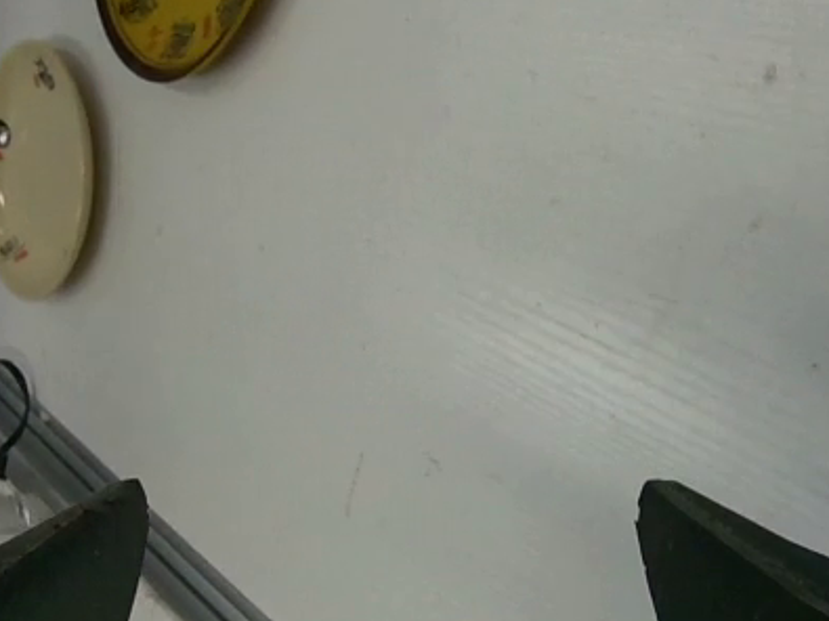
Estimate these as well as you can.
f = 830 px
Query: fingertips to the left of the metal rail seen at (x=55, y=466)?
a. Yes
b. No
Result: b
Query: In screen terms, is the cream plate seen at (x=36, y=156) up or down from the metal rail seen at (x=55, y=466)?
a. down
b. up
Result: b
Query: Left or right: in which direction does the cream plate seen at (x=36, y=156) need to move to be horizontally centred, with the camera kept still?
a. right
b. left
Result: a
